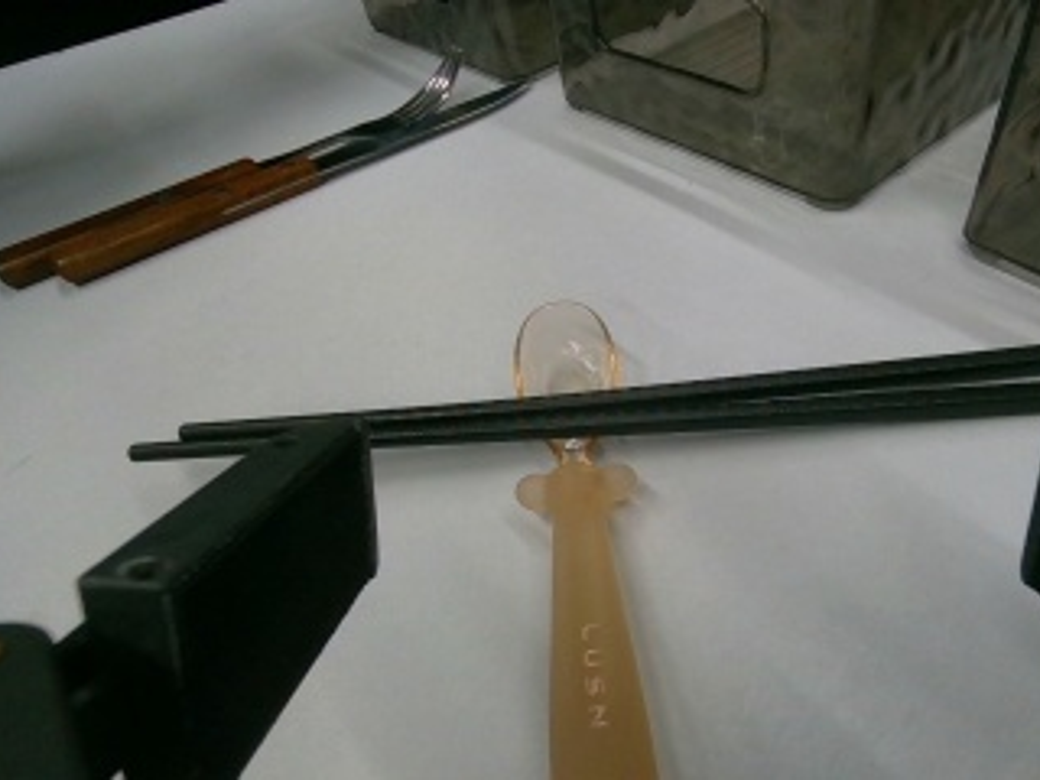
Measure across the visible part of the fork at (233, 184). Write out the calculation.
Actual span ≈ 19.2 cm
Opposite edges: (7, 284), (451, 90)
Span in pixels = √((451 - 7)² + (284 - 90)²) = 485 px
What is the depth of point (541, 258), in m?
0.236
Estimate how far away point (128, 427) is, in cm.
20.3
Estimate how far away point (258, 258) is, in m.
0.256
